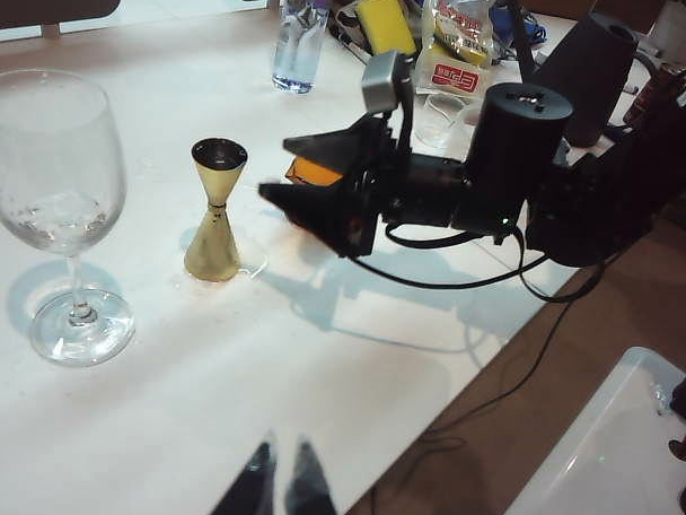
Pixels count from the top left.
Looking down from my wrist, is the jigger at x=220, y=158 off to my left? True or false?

true

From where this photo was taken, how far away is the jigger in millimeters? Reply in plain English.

Approximately 404 millimetres.

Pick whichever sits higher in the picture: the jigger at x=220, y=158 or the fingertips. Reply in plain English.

The jigger at x=220, y=158 is higher in the picture.

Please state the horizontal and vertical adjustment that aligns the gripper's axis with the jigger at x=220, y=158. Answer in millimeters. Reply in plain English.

Move the gripper 84 millimetres to the left and 49 millimetres down.

